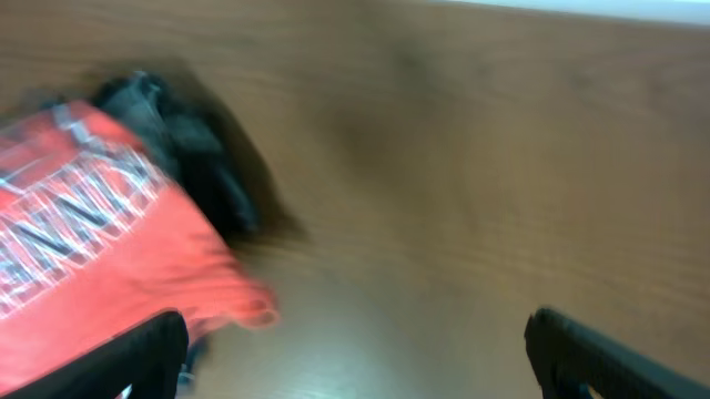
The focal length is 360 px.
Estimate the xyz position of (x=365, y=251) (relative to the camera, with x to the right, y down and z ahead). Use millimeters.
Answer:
(8, 53, 380)

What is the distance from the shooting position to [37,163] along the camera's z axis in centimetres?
23.0

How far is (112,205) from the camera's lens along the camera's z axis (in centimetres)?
23.5

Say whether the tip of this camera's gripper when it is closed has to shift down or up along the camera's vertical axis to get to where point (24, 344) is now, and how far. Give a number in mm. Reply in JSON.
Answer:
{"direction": "down", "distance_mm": 57}

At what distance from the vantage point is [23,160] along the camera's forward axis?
0.230m

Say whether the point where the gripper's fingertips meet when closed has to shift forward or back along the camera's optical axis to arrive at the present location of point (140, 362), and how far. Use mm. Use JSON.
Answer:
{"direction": "back", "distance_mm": 20}

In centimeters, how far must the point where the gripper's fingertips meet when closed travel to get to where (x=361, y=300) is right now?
28.3

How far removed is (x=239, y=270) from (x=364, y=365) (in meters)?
0.174

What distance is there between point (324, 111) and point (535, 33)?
0.269m

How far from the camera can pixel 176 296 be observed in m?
0.246

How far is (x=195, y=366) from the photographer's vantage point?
0.359 metres

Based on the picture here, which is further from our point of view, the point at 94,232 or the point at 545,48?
the point at 545,48

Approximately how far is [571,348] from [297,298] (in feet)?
1.054

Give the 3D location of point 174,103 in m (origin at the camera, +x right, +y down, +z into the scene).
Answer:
(-0.209, -0.111, 0.410)

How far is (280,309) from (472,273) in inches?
7.94

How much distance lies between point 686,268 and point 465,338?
0.245 meters

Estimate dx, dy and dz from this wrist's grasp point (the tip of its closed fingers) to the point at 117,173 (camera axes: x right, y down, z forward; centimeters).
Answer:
(-15.8, -5.1, 14.1)

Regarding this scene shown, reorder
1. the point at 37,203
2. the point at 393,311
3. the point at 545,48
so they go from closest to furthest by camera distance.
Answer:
the point at 37,203 < the point at 393,311 < the point at 545,48

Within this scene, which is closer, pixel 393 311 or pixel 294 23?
pixel 393 311

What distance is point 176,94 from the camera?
0.418 m

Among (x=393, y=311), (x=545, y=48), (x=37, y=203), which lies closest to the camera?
(x=37, y=203)

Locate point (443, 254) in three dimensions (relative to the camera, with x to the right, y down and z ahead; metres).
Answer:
(0.090, 0.057, 0.378)

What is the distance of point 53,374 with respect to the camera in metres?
0.061

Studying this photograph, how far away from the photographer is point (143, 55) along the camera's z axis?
428 mm

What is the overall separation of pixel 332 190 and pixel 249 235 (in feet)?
0.332

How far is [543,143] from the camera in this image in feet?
1.316

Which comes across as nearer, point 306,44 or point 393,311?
point 393,311
